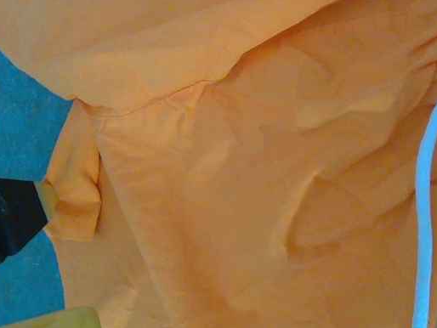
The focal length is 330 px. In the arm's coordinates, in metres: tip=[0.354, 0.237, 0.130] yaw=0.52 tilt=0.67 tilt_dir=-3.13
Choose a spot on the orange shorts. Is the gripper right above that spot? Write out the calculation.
Orange shorts: at (246, 210)
Spot straight below the gripper: (366, 249)
Error right in the image: about -0.069 m
Error up in the image: about 0.014 m
Image right, in the arm's axes = (cos(yaw), sin(yaw)) = (cos(0.52), sin(0.52)) = (0.868, 0.497)
Image up, in the arm's axes = (-sin(yaw), cos(yaw)) = (-0.497, 0.868)
Move = error right * image right + error up * image up = -0.069 * (0.868, 0.497) + 0.014 * (-0.497, 0.868) = (-0.067, -0.022) m
Target = tip + move = (0.354, 0.237) + (-0.067, -0.022) = (0.287, 0.215) m
Distance to move = sqrt((-0.067)^2 + (-0.022)^2) = 0.071 m
Lined up (within 0.02 m)? 0.071 >= 0.02, so no
